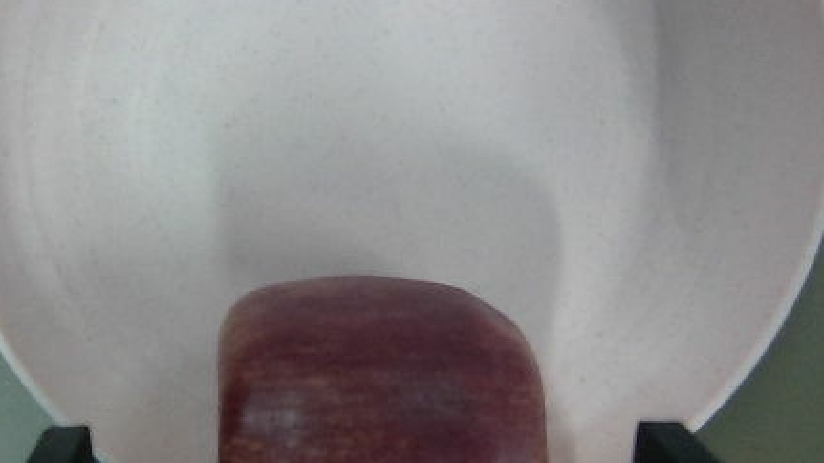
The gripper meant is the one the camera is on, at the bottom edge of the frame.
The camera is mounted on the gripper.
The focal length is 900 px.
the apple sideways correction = right by 0.4 cm
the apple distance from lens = 15.4 cm
